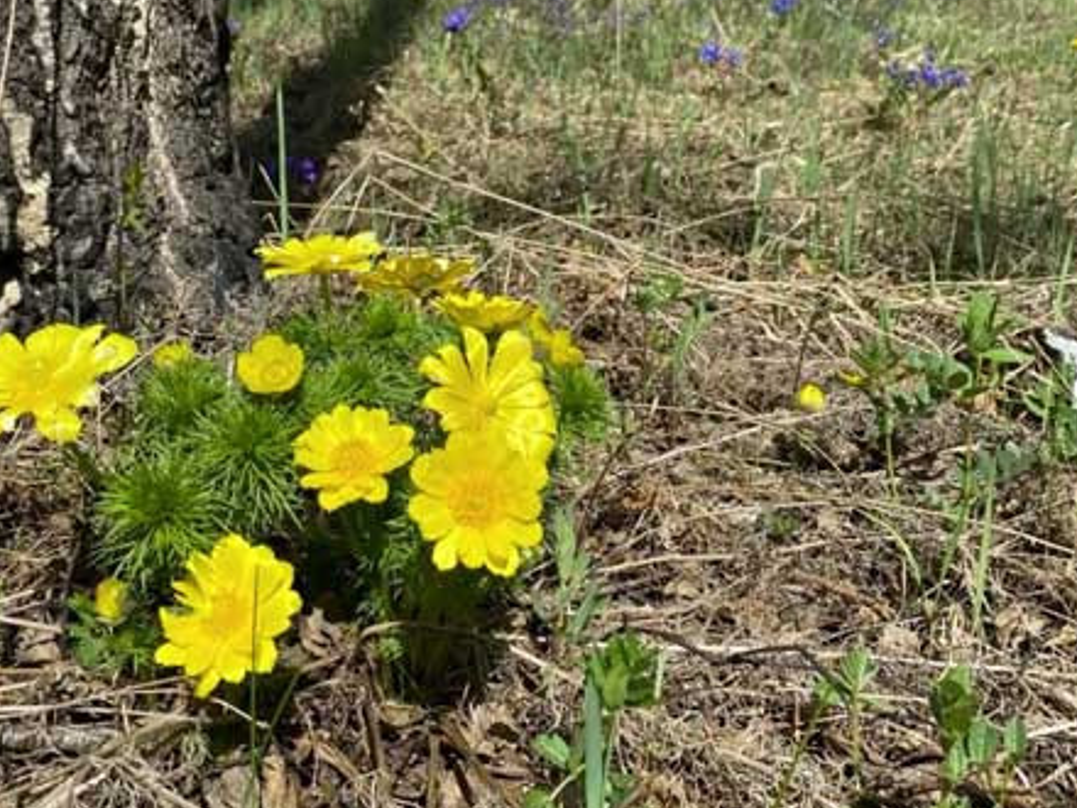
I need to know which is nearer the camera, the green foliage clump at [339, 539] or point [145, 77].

green foliage clump at [339, 539]

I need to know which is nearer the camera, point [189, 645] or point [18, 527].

point [189, 645]

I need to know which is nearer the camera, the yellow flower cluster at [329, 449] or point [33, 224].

yellow flower cluster at [329, 449]

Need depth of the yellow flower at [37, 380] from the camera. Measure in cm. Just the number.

43.5

